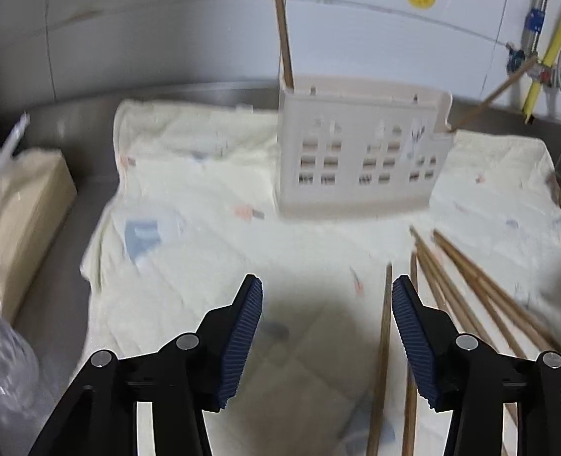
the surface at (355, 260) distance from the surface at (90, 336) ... 26.0 cm
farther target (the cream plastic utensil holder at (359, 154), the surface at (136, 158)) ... the surface at (136, 158)
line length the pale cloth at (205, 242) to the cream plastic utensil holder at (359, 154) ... 17.4 cm
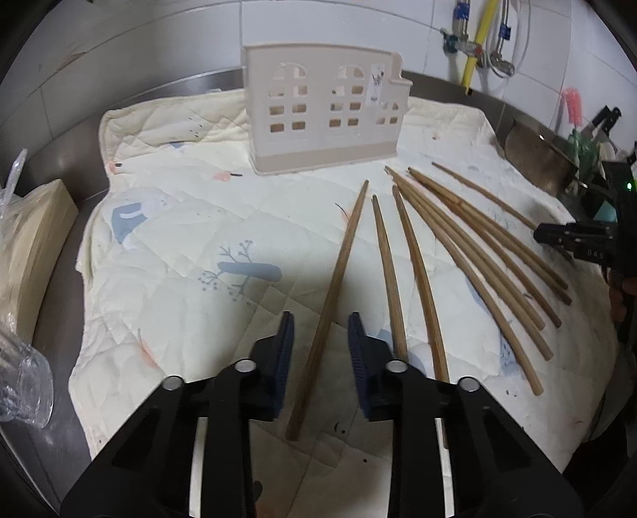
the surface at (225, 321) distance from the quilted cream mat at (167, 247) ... 9.1 cm
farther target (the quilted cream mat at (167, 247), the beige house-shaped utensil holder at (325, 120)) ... the beige house-shaped utensil holder
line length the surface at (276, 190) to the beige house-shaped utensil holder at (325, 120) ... 9.0 cm
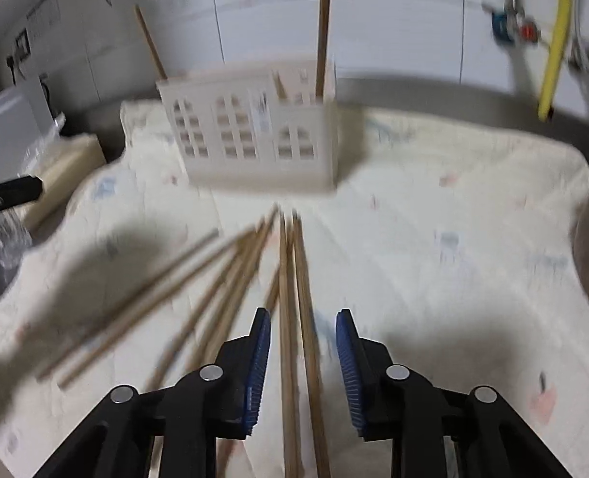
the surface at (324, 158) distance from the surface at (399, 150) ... 11.7 cm
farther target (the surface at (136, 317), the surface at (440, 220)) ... the surface at (440, 220)
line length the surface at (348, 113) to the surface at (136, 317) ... 33.0 cm
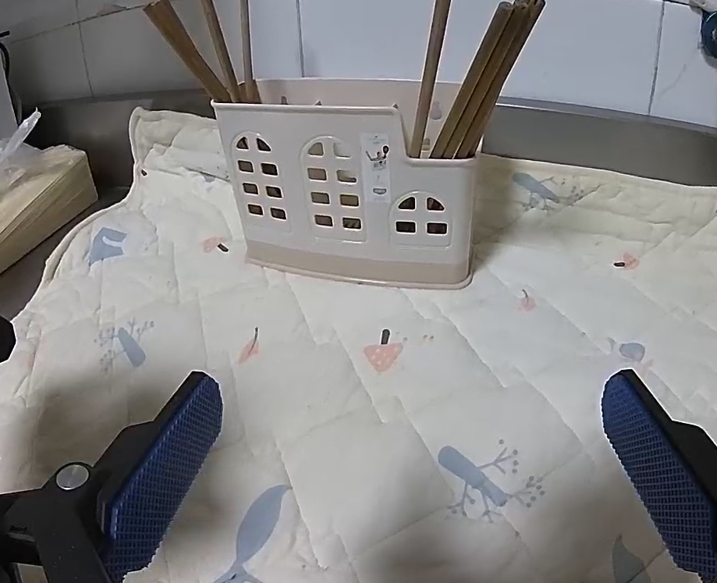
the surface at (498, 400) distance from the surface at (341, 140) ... 19.4 cm
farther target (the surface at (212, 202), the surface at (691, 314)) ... the surface at (212, 202)
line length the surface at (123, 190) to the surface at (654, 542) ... 65.0 cm
